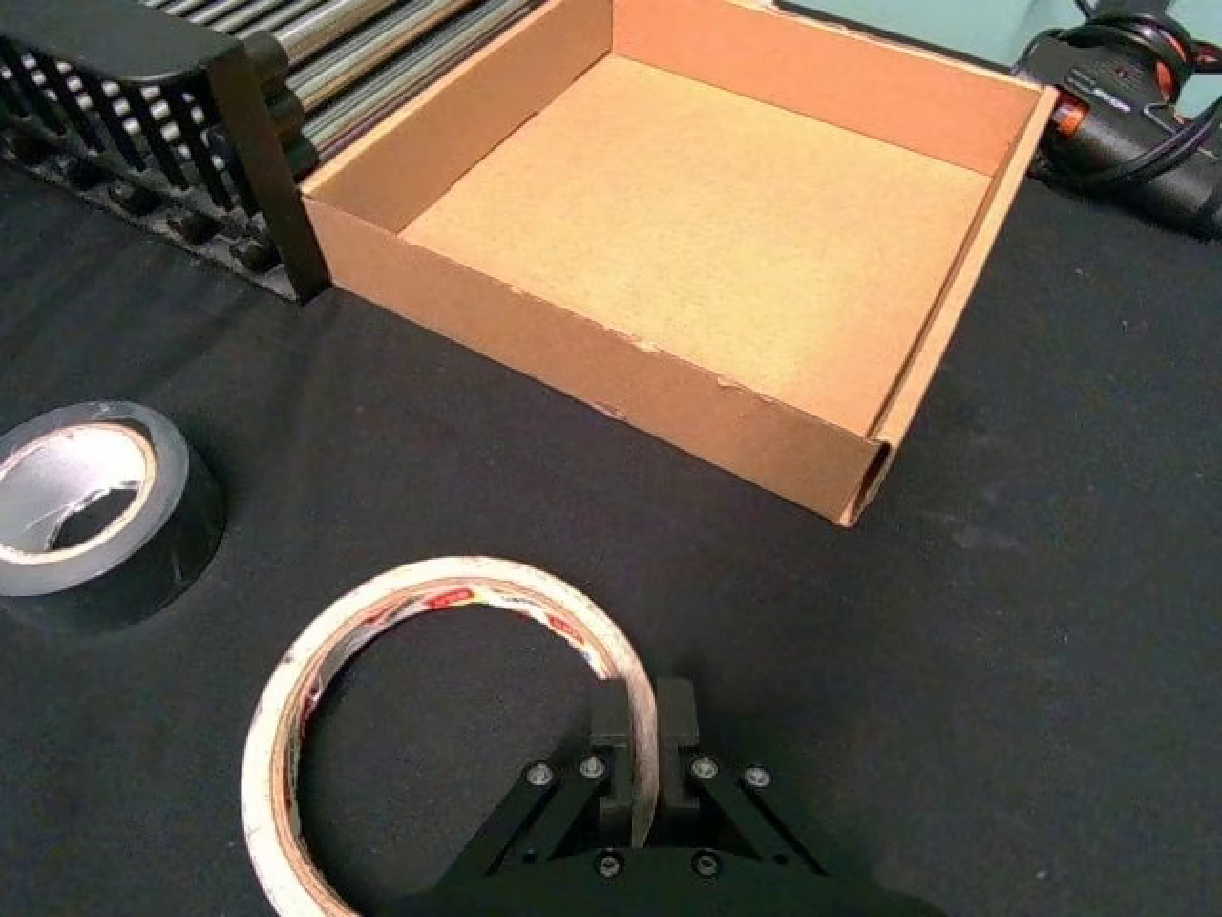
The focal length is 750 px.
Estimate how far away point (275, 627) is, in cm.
19.6
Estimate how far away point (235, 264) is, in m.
0.270
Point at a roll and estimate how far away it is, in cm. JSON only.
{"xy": [79, 572], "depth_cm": 17.8}
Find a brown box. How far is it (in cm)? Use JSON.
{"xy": [711, 214], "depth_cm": 29.2}
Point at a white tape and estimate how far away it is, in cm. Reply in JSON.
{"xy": [440, 583], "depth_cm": 19.6}
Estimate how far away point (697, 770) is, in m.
0.153
